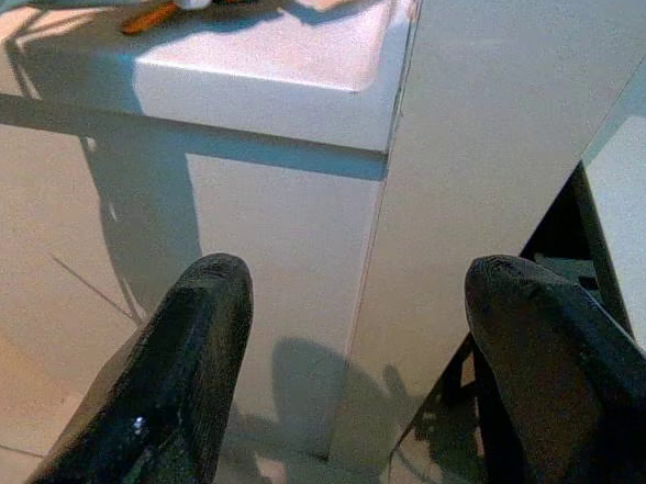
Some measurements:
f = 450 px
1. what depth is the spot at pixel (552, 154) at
It's roughly 22.1 cm from the lens.
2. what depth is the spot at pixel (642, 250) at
It's roughly 26.2 cm from the lens.
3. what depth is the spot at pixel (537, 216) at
It's roughly 25.4 cm from the lens.
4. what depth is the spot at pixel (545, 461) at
It's roughly 7.4 cm from the lens.
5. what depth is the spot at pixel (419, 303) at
It's roughly 34.7 cm from the lens.
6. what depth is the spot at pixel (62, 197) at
It's roughly 35.3 cm from the lens.
